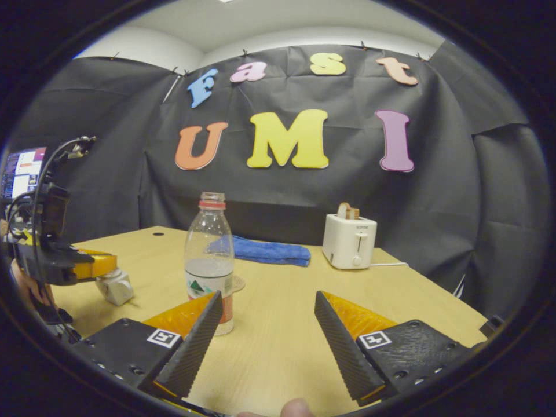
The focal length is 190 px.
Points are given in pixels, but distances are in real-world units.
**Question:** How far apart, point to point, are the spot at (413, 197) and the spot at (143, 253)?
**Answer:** 99.9 centimetres

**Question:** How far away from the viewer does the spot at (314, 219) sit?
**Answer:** 74.4 centimetres

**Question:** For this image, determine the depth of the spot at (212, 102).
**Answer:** 90.8 centimetres

